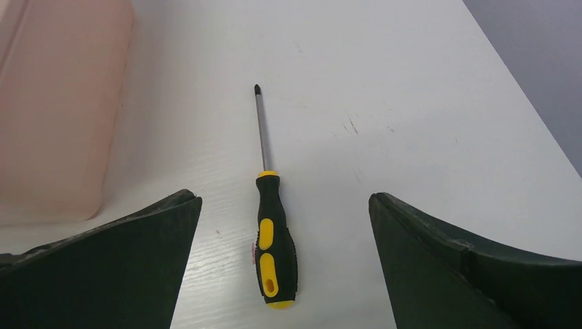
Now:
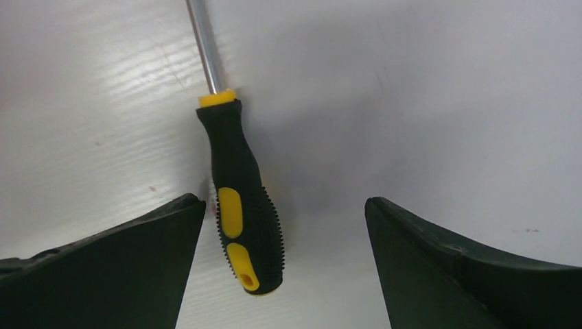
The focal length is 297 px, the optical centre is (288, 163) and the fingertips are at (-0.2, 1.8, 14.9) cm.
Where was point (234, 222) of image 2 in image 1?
[267, 238]
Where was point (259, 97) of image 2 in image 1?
[292, 182]
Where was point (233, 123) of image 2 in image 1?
[275, 186]
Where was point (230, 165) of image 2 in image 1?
[270, 206]
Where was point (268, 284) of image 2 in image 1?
[285, 292]
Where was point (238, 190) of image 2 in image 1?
[272, 219]
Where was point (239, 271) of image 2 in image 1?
[265, 277]
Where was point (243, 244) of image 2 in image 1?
[271, 253]
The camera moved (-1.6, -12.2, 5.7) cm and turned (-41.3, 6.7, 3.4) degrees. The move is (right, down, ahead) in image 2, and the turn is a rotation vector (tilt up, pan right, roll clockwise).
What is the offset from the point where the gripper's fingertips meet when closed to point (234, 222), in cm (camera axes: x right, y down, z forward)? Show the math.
In image 1: (267, 238)
Lens distortion: small
Corrected for the turn = (267, 238) rotated by (41.3, -6.7, -3.4) degrees = (224, 13)
Parallax in y = 13 - 222 = -209 px
Pixels from centre = 13 - 163 = -150 px
Depth = (focal length · move down - pixels from centre · move ahead) / parallax = (297 · (-12.2) - (-150) · 5.7) / (-209) = (-3623.4 - (-855)) / (-209) = -2768.4 / (-209) = 13.2 cm
Right of the camera = (x - centre x) · depth / focal length = (234 - 288) · 13.2 / 297 = -2.4 cm
Down from the camera = (y - centre y) · depth / focal length = (222 - 163) · 13.2 / 297 = 2.6 cm
Offset = (right, down, depth) - fingertips = (-2.4, 2.6, 13.2) - (-0.2, 1.8, 14.9) = (-2.2, 0.8, -1.7) cm
Is that point where the fingertips would close? maybe
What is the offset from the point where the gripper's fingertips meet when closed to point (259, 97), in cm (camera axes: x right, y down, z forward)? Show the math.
In image 1: (292, 182)
Lens distortion: small
Corrected for the turn = (292, 182) rotated by (41.3, -6.7, -3.4) degrees = (245, -66)
Parallax in y = -66 - 97 = -163 px
Pixels from centre = -66 - 163 = -229 px
Depth = (focal length · move down - pixels from centre · move ahead) / parallax = (297 · (-12.2) - (-229) · 5.7) / (-163) = (-3623.4 - (-1305.3)) / (-163) = -2318.1 / (-163) = 14.2 cm
Right of the camera = (x - centre x) · depth / focal length = (259 - 288) · 14.2 / 297 = -1.4 cm
Down from the camera = (y - centre y) · depth / focal length = (97 - 163) · 14.2 / 297 = -3.2 cm
Offset = (right, down, depth) - fingertips = (-1.4, -3.2, 14.2) - (-0.2, 1.8, 14.9) = (-1.2, -5.0, -0.7) cm
Is that point where the fingertips would close? no
